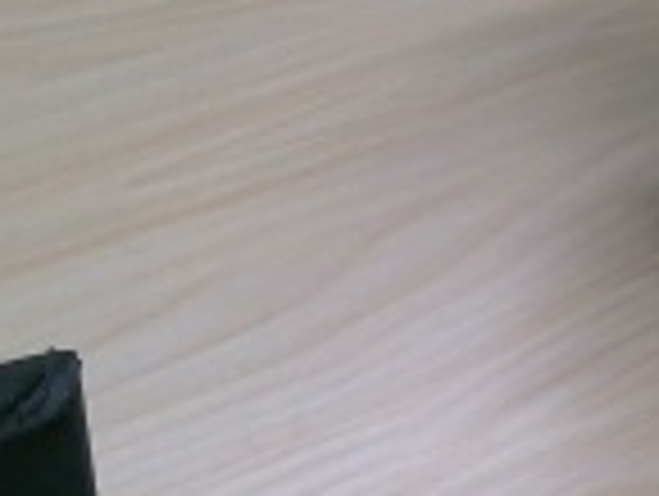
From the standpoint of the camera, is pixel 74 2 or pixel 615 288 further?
pixel 74 2

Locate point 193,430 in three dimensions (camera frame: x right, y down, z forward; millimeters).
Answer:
(-34, 47, 259)

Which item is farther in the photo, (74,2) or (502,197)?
(74,2)

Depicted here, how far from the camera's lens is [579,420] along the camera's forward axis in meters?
0.25

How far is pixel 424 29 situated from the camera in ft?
1.22

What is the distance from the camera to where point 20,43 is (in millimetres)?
372

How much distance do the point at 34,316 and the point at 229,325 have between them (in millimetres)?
54

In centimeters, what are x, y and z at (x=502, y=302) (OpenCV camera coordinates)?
(5.0, 1.6, 28.2)

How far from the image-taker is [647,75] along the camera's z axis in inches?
13.74

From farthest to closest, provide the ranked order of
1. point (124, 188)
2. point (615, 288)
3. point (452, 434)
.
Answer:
point (124, 188) → point (615, 288) → point (452, 434)

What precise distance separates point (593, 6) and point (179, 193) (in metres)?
0.18

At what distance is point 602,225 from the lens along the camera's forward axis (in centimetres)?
30.1

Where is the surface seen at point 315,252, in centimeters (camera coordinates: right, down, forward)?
(-0.3, 0.2, 29.8)

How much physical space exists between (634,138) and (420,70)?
0.261 ft

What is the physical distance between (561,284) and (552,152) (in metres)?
0.06

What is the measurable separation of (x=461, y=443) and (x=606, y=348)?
52 mm

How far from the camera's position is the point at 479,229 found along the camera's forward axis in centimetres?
30.2

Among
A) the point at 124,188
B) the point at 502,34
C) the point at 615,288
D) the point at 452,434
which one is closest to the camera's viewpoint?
the point at 452,434

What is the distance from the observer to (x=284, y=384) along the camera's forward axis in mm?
267

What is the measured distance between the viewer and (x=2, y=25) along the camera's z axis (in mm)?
380

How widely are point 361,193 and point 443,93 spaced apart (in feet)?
0.18

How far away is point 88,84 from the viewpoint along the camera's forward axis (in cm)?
35.6

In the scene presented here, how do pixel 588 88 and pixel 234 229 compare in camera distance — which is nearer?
pixel 234 229
